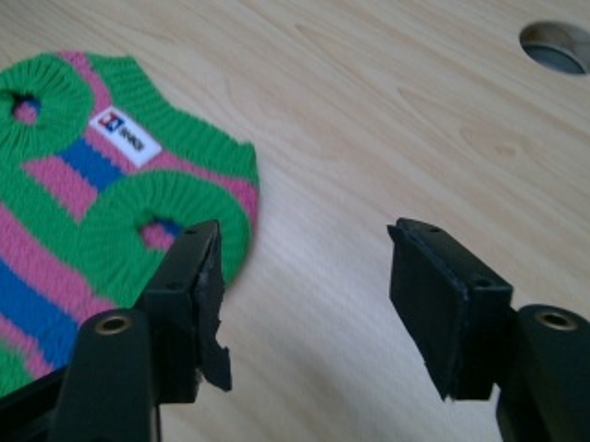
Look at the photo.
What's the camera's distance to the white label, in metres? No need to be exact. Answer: 0.19
